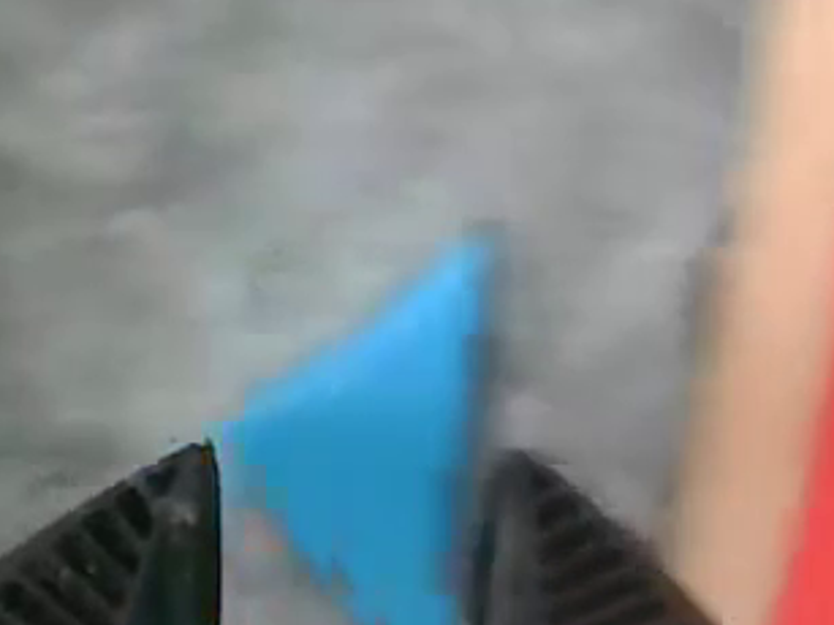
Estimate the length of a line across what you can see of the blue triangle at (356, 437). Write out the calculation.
Physical size: about 3.0 cm
Endpoints: (222, 424), (476, 450)
Size in the image = sqrt((476 - 222)^2 + (450 - 424)^2) = 255 px
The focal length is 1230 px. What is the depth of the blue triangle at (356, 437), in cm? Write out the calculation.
Depth = focal length * physical size / size in the image = 1230 * 3.0 / 255 = 14.5 cm
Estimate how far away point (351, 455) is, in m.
0.144
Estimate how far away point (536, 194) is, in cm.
14.0
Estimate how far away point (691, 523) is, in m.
0.141
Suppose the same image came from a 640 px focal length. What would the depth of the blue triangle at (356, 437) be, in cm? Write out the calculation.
Depth = focal length * physical size / size in the image = 640 * 3.0 / 255 = 7.5 cm
